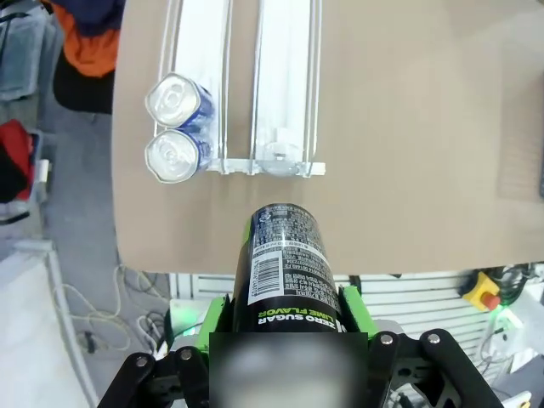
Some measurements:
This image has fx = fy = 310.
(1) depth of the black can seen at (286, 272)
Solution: 5.2 inches
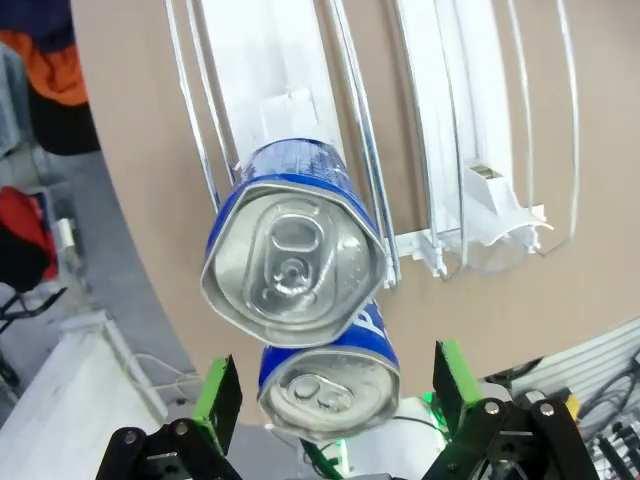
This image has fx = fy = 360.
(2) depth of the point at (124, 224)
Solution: 45.8 inches
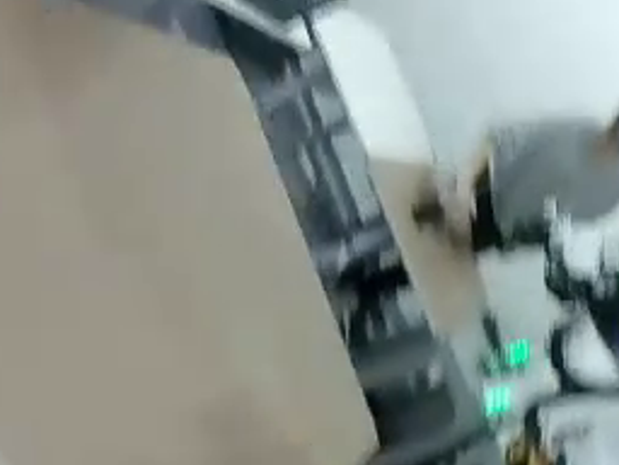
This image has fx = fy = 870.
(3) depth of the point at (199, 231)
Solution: 38.1 inches
